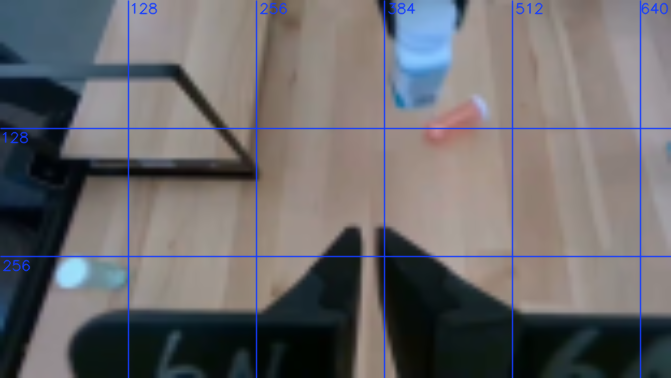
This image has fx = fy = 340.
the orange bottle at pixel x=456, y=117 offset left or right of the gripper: 123 millimetres right
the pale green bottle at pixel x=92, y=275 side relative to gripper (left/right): left
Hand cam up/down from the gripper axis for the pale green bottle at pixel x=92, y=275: down
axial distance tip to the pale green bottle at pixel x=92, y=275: 152 millimetres
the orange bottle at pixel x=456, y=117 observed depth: 376 millimetres
